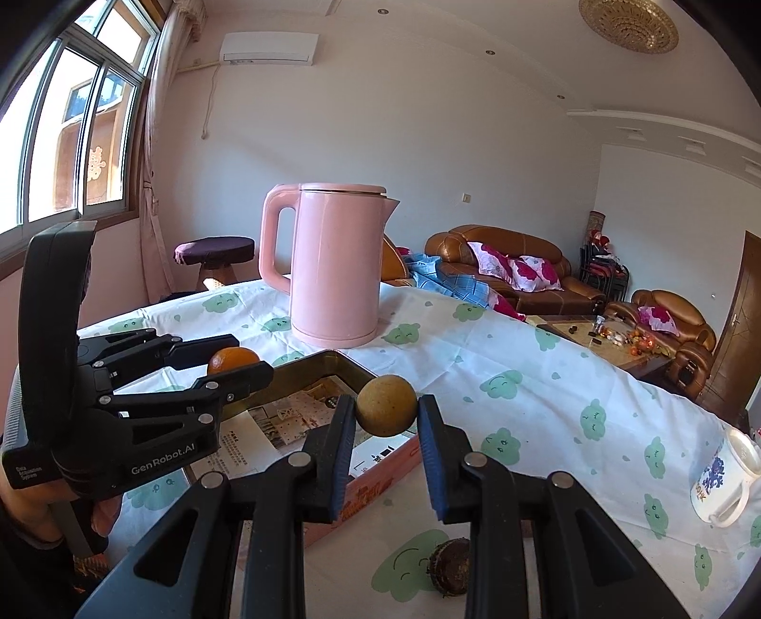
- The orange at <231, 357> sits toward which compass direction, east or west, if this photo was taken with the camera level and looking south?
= east
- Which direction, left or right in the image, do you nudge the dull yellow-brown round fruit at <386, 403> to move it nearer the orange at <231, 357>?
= left
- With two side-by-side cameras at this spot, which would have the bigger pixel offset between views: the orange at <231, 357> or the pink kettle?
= the orange
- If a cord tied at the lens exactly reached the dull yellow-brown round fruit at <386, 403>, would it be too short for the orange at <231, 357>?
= yes
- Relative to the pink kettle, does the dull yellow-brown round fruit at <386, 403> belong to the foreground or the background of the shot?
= the foreground
